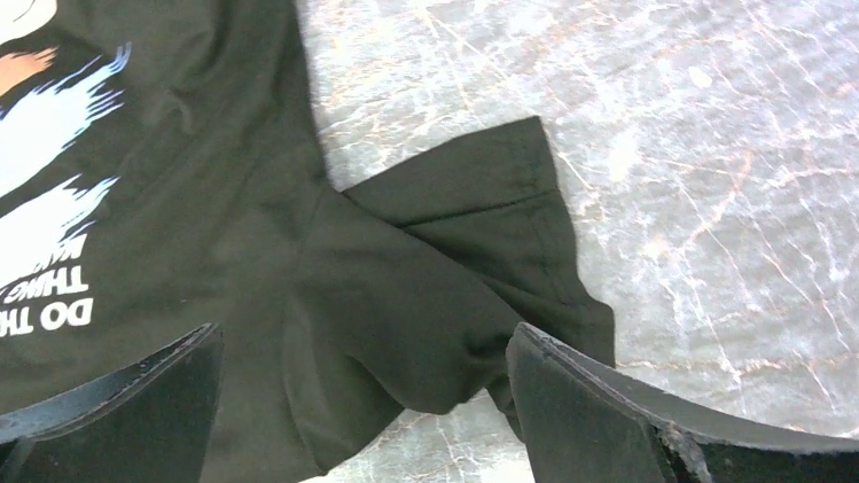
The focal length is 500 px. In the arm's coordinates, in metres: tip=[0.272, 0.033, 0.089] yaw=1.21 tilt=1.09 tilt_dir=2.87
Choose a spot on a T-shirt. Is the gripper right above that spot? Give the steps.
T-shirt: at (117, 211)
Where the gripper would land: (393, 345)
Offset right in the picture: about -0.149 m
Offset up in the picture: about 0.073 m
Picture right, in the arm's axes = (cos(yaw), sin(yaw)) = (cos(1.21), sin(1.21)) = (0.353, 0.936)
Picture up, in the arm's axes = (-sin(yaw), cos(yaw)) = (-0.936, 0.353)
Move = offset right * picture right + offset up * picture up = -0.149 * (0.353, 0.936) + 0.073 * (-0.936, 0.353) = (-0.121, -0.114) m
New position = tip + move = (0.272, 0.033) + (-0.121, -0.114) = (0.151, -0.081) m
Distance to move = sqrt((-0.121)^2 + (-0.114)^2) = 0.166 m
Lined up (within 0.02 m)? 0.166 >= 0.02, so no
